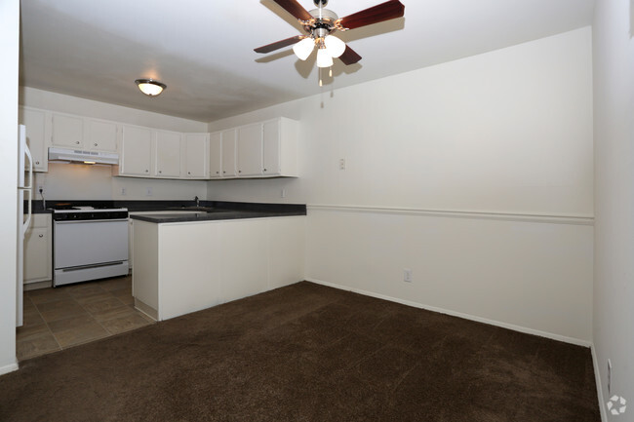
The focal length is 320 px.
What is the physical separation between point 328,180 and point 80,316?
2890mm

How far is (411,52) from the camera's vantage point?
2.83m

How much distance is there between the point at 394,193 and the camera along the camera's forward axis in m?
3.39

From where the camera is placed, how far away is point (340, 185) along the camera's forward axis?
12.6 feet

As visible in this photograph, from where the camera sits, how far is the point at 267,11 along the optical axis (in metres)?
2.25

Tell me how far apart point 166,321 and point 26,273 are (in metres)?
2.18

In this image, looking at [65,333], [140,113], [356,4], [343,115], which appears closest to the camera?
[356,4]

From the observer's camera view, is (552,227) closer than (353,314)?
Yes

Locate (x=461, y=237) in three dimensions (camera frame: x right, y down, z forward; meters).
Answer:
(1.35, 0.24, 2.96)

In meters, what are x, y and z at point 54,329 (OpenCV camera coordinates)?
(-2.18, 0.99, 2.64)

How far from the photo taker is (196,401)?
5.69ft

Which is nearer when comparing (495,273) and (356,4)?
(356,4)

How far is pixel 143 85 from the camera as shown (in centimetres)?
345

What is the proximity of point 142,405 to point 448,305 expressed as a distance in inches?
102

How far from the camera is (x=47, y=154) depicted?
12.7ft

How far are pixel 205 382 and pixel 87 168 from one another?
3994 millimetres

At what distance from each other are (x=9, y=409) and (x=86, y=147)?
347cm

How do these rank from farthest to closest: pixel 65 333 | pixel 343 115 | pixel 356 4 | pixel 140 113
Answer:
1. pixel 140 113
2. pixel 343 115
3. pixel 65 333
4. pixel 356 4

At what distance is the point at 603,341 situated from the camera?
1.76 meters

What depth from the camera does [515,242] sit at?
8.77 ft

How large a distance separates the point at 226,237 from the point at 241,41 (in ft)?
6.05

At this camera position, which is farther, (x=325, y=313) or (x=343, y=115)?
(x=343, y=115)

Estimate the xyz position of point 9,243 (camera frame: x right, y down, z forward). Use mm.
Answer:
(-1866, 195, 1930)
